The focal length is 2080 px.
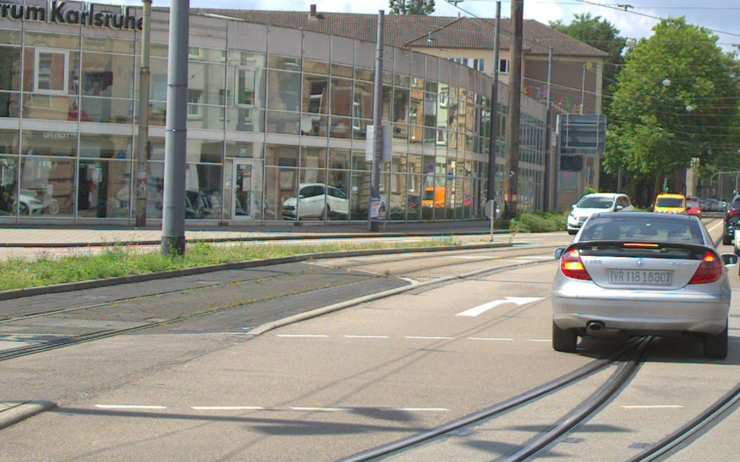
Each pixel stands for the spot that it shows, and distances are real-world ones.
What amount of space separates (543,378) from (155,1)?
2103 inches

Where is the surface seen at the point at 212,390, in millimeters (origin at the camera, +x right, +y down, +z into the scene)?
(-1116, 1120, 14690)

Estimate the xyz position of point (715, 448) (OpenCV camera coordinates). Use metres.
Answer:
(2.07, 1.30, 12.50)

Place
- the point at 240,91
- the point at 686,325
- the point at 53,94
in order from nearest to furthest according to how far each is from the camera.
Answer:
the point at 686,325, the point at 53,94, the point at 240,91

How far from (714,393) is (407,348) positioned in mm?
3750

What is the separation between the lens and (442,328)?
21243 millimetres

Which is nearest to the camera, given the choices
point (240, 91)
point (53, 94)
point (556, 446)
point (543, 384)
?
point (556, 446)

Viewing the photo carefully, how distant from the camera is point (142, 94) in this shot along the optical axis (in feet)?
232

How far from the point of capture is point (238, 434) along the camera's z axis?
12.4 metres

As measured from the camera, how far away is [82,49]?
71.0 metres

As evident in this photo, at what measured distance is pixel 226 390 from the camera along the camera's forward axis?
14.7 m

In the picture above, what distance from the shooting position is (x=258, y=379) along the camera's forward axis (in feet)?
51.1

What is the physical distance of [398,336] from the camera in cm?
1996

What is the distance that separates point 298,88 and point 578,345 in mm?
56861

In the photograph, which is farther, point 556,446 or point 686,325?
point 686,325

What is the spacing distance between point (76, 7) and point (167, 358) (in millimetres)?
50978

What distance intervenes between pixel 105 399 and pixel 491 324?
8872 mm

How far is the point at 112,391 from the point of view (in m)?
14.3

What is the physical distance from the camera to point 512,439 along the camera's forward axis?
12716 millimetres

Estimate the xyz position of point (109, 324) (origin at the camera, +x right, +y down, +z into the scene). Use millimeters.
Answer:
(-2549, 906, 20363)

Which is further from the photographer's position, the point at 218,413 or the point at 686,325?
the point at 686,325

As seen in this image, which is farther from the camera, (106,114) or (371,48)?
(371,48)

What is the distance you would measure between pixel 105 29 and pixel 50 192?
5.60 meters
